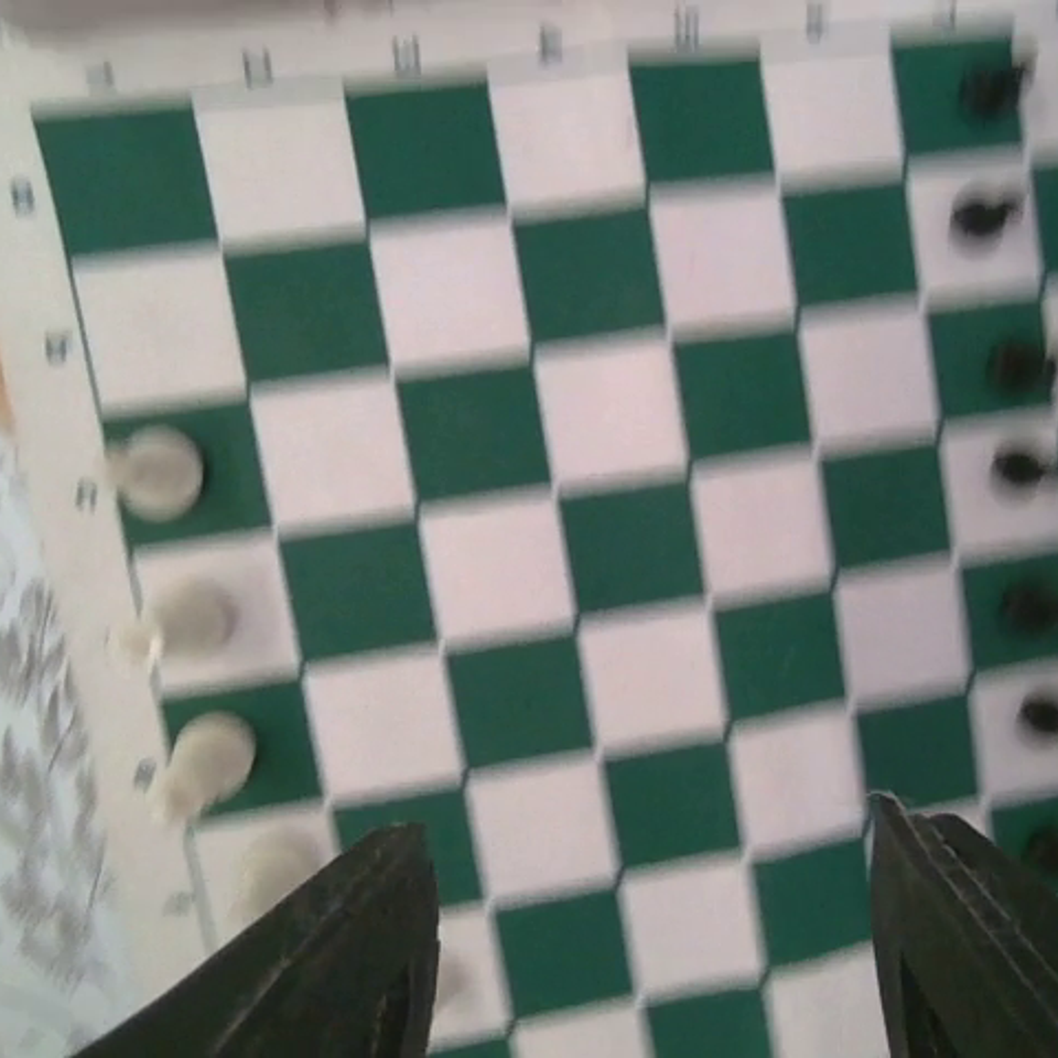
- Guess the length of the cream-white pawn at 212,750. Round it.
- ~3 cm
- How far into the scene is the cream-white pawn at 212,750, counting from the camera? Round it.
- ~24 cm
- What would you say the width of the cream-white pawn at 212,750 is? Round it.
- ~2 cm
- depth of the green-and-white checked chessboard at 556,314
Round it.
- ~25 cm
